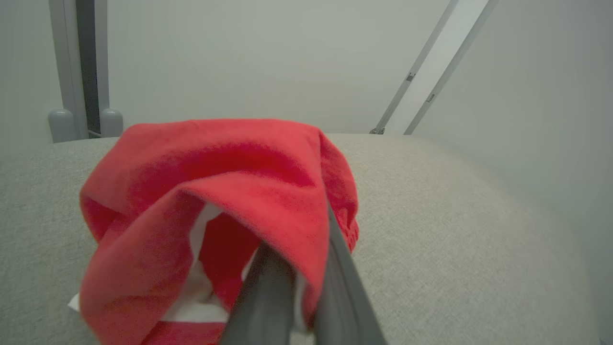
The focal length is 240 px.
Q1. What distance separates the spot at column 456, row 209 from the camera? No need to be exact.
A1. approx. 36 centimetres

Q2. What's the depth to the spot at column 360, row 61? No need to be exact.
A2. approx. 85 centimetres

Q3. How distant is the spot at column 464, row 326 from the spot at column 360, row 61? No need to be exact.
A3. approx. 85 centimetres

Q4. Pick the nearer of the spot at column 464, row 326 and the spot at column 180, row 109.
A4. the spot at column 464, row 326

Q5. Checking: how far is the spot at column 180, row 109 from the spot at column 423, row 101? No need to be exact.
A5. approx. 111 centimetres

